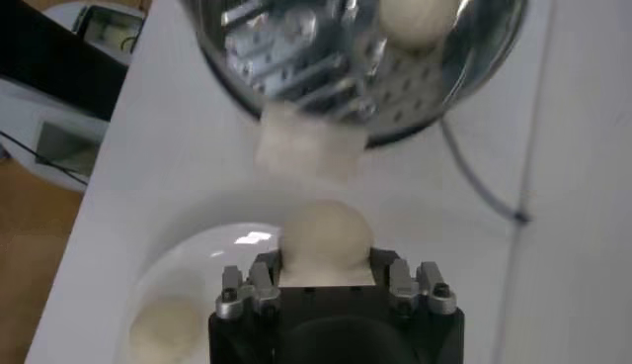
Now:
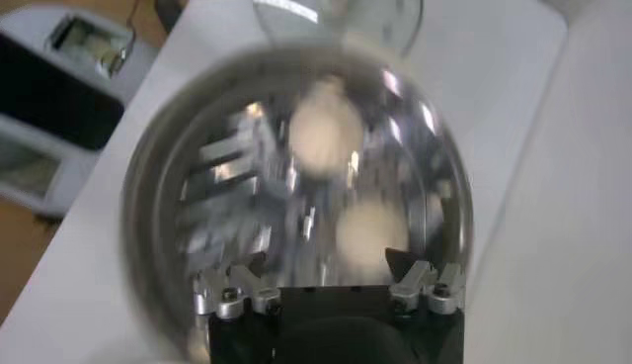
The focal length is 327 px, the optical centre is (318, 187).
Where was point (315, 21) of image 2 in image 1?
out of view
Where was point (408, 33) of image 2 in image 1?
out of view
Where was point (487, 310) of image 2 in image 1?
[568, 125]
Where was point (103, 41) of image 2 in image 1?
[120, 30]
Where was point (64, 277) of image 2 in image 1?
[127, 155]
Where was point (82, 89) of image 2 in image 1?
[110, 63]
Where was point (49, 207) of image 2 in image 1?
hidden
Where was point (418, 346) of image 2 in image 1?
on the gripper
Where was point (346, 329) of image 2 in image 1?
on the gripper
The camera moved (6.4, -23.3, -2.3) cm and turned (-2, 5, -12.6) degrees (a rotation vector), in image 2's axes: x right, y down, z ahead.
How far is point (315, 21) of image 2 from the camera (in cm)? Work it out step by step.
Match in image 1: out of view, so can't triangulate
Estimated depth ≈ 49.9 cm
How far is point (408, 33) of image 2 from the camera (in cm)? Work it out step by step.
Match in image 1: out of view, so can't triangulate
Estimated depth ≈ 52.9 cm
